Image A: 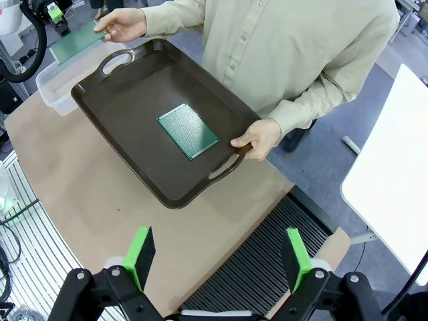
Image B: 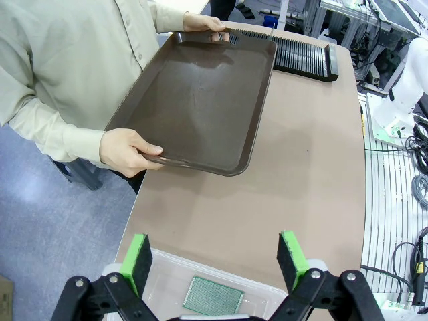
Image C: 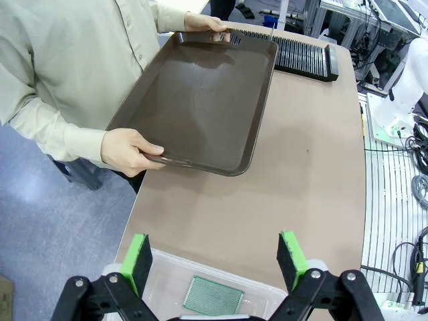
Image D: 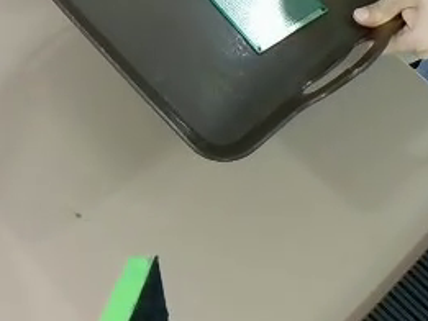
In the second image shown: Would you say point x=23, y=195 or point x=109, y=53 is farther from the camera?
Point x=23, y=195.
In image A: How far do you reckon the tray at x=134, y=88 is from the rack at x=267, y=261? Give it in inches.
22.1 inches.
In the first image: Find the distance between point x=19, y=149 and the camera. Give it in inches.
25.1 inches.
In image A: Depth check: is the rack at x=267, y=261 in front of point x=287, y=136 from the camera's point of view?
Yes.
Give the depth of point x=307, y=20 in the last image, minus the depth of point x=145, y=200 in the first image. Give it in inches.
-4.3 inches.
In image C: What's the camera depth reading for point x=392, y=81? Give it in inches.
70.6 inches.
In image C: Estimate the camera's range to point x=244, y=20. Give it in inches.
93.1 inches.
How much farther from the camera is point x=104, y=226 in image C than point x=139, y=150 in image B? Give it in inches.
40.0 inches.
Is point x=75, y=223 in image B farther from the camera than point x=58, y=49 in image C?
Yes.
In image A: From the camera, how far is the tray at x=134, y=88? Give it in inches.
22.0 inches.
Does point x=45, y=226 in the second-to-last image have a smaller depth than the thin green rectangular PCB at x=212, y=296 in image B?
No.
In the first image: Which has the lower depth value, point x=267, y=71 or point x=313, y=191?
Point x=267, y=71.
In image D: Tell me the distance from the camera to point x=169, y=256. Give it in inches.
25.2 inches.
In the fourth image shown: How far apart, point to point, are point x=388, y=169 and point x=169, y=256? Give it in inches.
10.4 inches.
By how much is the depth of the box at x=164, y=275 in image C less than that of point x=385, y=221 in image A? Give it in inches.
6.2 inches.
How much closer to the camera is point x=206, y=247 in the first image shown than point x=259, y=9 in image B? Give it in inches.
74.6 inches.
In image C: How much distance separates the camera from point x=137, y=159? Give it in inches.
14.7 inches.
